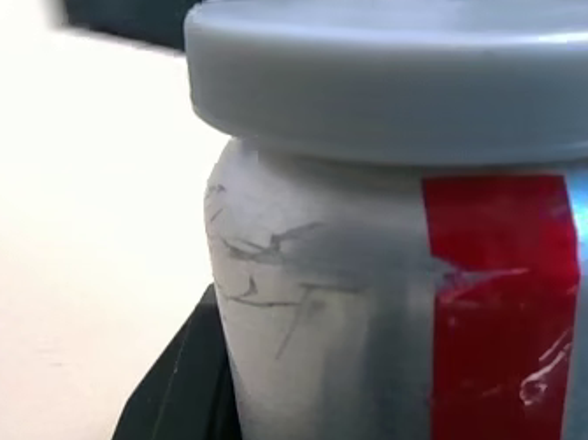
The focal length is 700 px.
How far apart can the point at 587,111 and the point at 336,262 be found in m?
0.032

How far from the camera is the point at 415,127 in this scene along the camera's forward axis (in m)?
0.073

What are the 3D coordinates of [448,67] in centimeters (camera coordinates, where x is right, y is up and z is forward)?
(1.6, 1.5, 7.0)

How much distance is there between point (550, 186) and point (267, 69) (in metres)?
0.034

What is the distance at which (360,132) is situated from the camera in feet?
0.245

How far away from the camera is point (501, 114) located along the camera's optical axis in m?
0.071

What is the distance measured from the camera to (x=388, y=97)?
72 mm

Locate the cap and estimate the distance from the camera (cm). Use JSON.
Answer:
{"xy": [446, 62], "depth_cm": 7.0}

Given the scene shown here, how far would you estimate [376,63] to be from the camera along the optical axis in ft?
0.234

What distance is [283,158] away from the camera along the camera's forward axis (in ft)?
0.273

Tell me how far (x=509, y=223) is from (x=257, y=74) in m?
0.032

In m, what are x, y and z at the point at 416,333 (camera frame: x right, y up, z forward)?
(0.014, -0.013, 0.077)

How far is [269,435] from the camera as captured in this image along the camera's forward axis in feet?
0.308

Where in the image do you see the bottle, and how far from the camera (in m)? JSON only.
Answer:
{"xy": [450, 319], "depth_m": 0.075}

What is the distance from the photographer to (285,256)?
3.21 inches
